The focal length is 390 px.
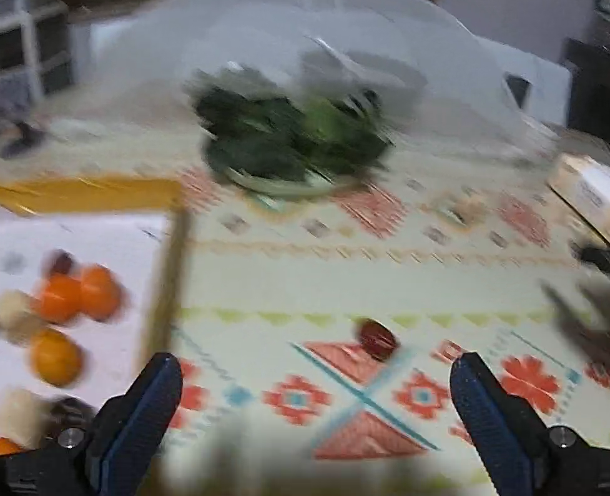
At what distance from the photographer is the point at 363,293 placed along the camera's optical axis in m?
0.282

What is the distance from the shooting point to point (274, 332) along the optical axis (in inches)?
9.77

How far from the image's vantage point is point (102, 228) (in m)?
0.302

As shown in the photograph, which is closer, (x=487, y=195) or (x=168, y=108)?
(x=487, y=195)

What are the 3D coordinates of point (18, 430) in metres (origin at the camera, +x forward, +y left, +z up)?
(0.143, 0.152, -0.095)

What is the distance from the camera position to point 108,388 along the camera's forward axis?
197 millimetres

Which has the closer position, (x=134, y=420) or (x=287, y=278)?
(x=134, y=420)

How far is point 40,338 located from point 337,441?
0.182 m

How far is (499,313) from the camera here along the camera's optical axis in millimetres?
276

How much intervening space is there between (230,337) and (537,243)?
32.1 centimetres

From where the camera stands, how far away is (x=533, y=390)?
0.728ft

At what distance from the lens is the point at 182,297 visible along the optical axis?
26.2 cm

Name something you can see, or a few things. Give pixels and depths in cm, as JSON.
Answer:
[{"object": "yellow-rimmed tray", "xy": [172, 266], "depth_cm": 25.3}]

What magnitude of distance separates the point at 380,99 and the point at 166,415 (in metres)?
0.441

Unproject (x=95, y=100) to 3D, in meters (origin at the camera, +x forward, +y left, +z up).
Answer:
(0.443, 0.289, 0.202)

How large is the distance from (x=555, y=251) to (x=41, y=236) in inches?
20.02

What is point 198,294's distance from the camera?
0.872 ft

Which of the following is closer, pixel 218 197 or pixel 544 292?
pixel 544 292
